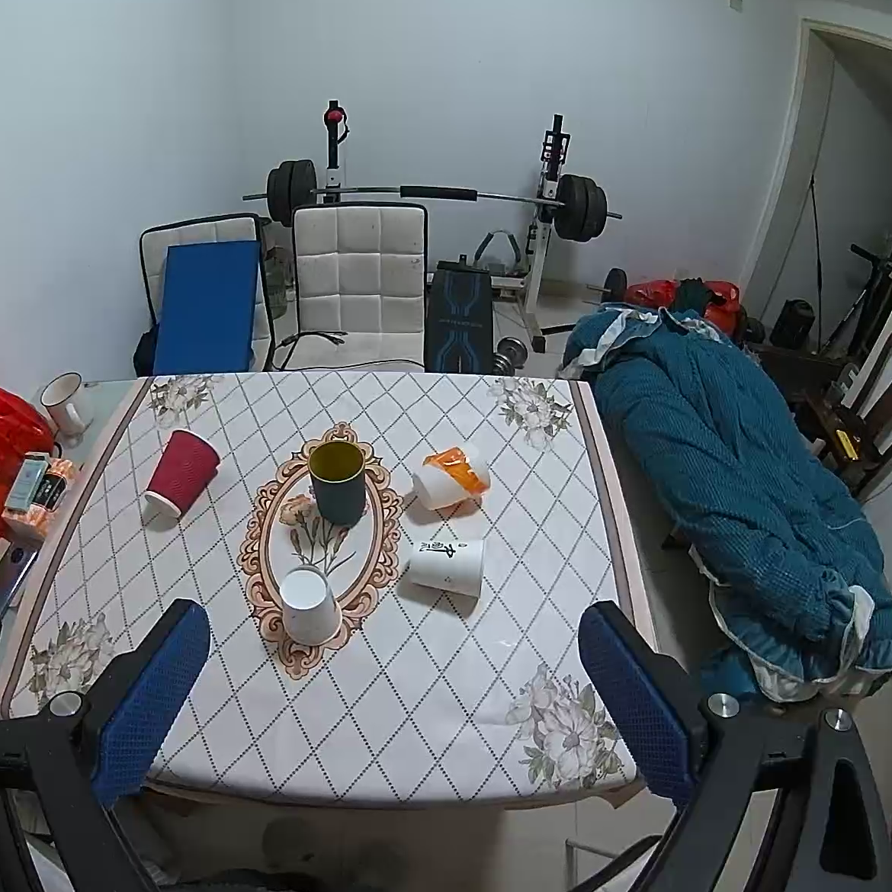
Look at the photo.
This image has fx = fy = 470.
Prompt: If the white mug stays put, does the small white cup at pixel (x=309, y=604) need a nudge closer to the camera or farther from the camera to meet it?
[1] closer
[2] farther
Response: [2] farther

Prompt: From what you can see, is the dark green cup at pixel (x=339, y=482) too wide to fit between fingers opened to 3 centimeters?
[1] No
[2] Yes
Response: [2] Yes

Prompt: To bring the red paper cup at pixel (x=181, y=473) to the black character, is the motion to the right or to the left in the image?
[1] right
[2] left
Response: [1] right

Prompt: If the red paper cup at pixel (x=181, y=473) had to go to where the small white cup at pixel (x=309, y=604) is, what would the move be in the camera's left/right, up/down and forward/back directions?
[1] right 22 centimeters, down 14 centimeters, back 15 centimeters
[2] right 22 centimeters, up 14 centimeters, back 15 centimeters
[3] left 22 centimeters, down 14 centimeters, back 15 centimeters
[4] left 22 centimeters, up 14 centimeters, back 15 centimeters
Response: [1] right 22 centimeters, down 14 centimeters, back 15 centimeters

Prompt: Getting the white mug to the dark green cup at pixel (x=339, y=482) means moving it which way on screen, right or left?
[1] left
[2] right
Response: [2] right

